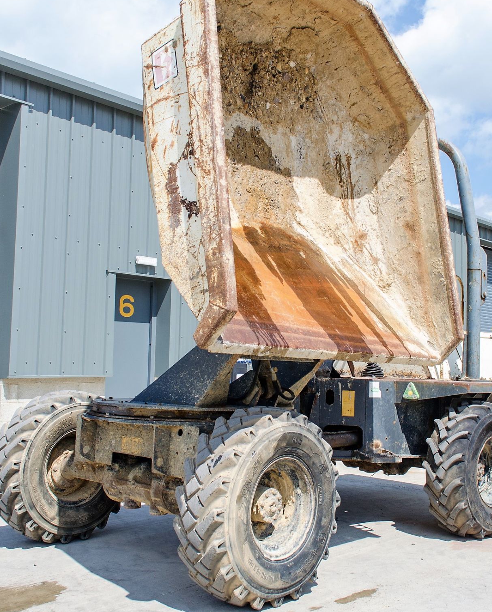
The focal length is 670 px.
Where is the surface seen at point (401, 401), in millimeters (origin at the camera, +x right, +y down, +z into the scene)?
(1263, 777, 5428)

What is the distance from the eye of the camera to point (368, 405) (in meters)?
5.22

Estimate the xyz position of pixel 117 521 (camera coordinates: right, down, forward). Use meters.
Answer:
(-1.15, 1.92, 6.06)

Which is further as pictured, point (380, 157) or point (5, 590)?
point (380, 157)

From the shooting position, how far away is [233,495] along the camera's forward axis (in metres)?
3.54

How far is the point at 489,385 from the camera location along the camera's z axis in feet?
20.0

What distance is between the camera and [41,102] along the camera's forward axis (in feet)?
36.3

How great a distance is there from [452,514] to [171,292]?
8509 mm

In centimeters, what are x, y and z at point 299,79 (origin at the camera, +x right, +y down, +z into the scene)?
(46, -197, 576)

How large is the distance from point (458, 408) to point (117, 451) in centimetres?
315

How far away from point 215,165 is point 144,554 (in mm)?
2949

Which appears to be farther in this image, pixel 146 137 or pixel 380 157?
pixel 380 157

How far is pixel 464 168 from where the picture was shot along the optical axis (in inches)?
266

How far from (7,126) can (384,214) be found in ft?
24.8

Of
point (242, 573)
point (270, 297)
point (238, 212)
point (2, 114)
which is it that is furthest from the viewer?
point (2, 114)

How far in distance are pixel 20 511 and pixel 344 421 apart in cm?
252

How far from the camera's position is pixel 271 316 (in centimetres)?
405

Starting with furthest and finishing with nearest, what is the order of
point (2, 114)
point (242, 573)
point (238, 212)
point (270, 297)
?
point (2, 114), point (238, 212), point (270, 297), point (242, 573)

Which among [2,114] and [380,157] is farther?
[2,114]

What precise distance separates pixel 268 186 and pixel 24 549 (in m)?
3.37

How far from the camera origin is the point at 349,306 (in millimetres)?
5013

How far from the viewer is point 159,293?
509 inches

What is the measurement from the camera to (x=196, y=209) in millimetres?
3739
